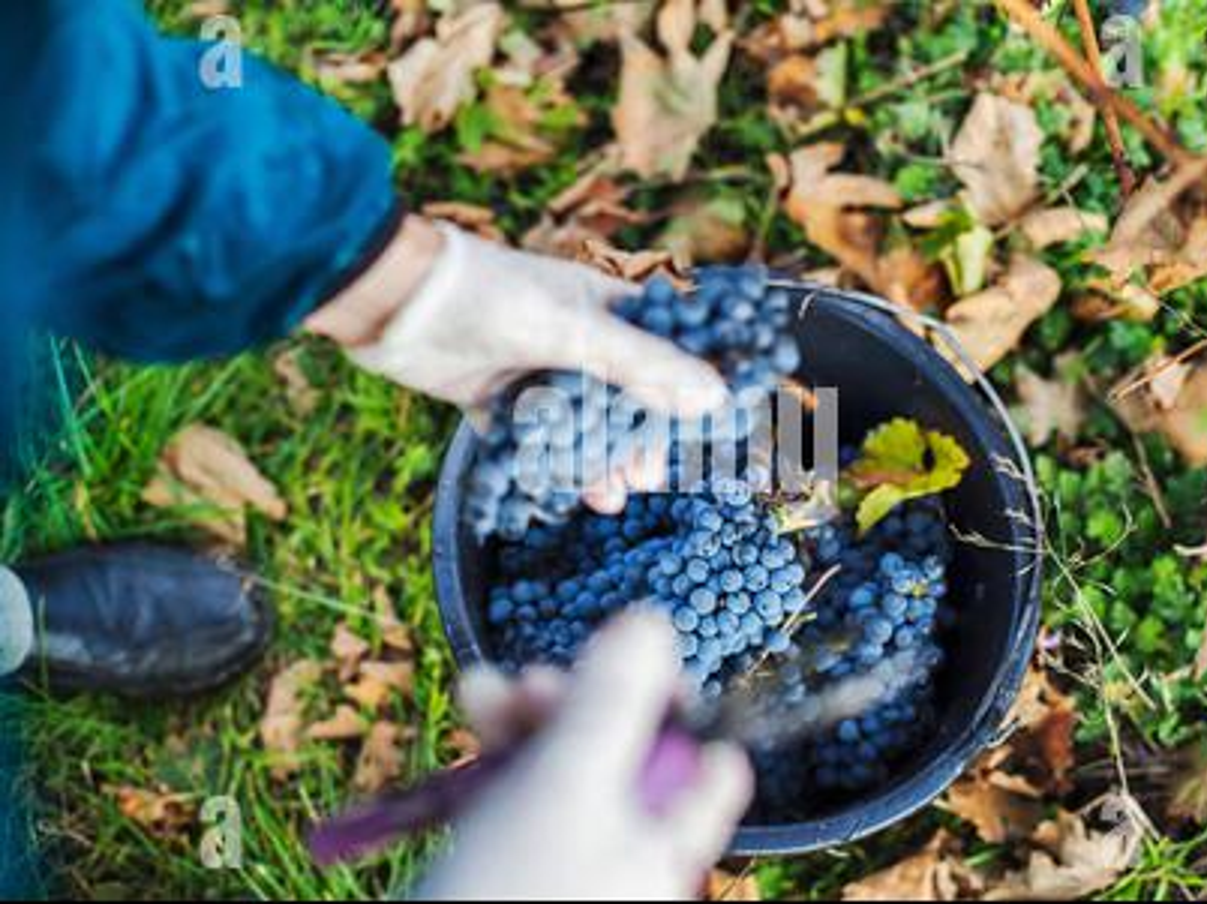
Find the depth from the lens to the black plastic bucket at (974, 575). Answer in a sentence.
The camera depth at the black plastic bucket at (974, 575) is 1.20 m.
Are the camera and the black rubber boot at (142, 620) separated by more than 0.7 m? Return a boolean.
True
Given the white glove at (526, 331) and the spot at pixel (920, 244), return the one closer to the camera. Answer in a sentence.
The nearer to the camera, of the white glove at (526, 331) and the spot at pixel (920, 244), is the white glove at (526, 331).
